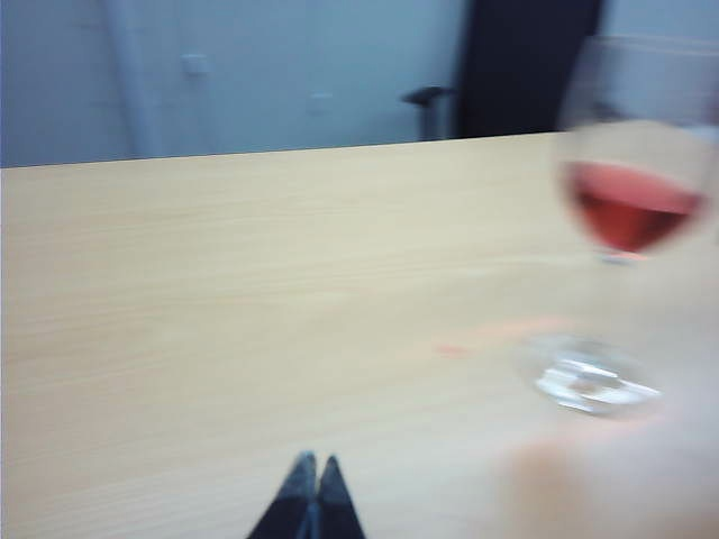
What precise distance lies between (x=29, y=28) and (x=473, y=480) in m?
1.81

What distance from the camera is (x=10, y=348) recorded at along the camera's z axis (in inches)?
13.61

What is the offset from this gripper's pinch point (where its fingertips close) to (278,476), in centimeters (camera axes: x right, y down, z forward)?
(-3.8, 7.0, 17.3)

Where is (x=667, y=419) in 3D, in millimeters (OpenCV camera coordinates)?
(184, 91, 315)

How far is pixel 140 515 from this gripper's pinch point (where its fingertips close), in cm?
19.8

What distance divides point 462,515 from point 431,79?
2039mm

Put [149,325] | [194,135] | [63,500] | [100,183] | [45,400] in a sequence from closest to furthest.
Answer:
[63,500] → [45,400] → [149,325] → [100,183] → [194,135]

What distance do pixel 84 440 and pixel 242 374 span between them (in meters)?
0.09

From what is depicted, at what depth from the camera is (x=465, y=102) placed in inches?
82.38

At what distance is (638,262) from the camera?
494mm

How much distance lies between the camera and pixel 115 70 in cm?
163.2

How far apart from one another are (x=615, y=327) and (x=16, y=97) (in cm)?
182.6

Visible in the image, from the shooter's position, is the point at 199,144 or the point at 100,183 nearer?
the point at 100,183

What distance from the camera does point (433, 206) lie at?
23.23 inches

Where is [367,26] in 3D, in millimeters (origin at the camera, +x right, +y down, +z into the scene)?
(-4, -890, 1863)

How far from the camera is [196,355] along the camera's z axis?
34.8 cm

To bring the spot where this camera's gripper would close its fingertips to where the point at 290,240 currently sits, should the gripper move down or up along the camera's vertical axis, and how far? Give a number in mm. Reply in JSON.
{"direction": "up", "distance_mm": 67}

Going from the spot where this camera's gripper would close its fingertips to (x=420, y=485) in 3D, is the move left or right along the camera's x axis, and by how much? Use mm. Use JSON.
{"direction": "right", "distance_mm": 36}

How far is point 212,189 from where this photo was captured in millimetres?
606

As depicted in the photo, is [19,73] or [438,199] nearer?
[438,199]

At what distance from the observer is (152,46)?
5.366 feet

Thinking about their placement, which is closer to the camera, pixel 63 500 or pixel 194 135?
pixel 63 500

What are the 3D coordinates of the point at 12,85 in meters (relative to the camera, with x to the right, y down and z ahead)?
(-1.083, -0.563, 1.550)

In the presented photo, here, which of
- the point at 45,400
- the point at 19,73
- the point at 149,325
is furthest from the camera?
the point at 19,73

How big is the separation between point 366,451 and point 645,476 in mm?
151

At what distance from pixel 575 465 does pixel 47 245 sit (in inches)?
18.49

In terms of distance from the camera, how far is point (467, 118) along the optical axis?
2108mm
